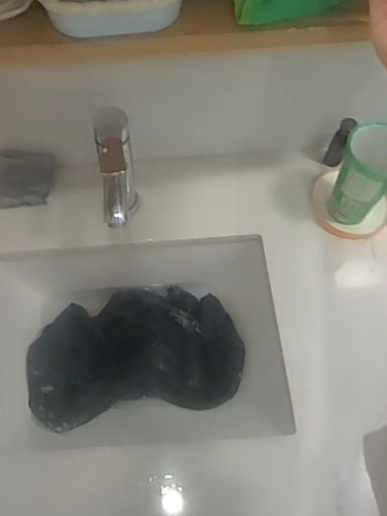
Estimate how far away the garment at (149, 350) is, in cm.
77.1
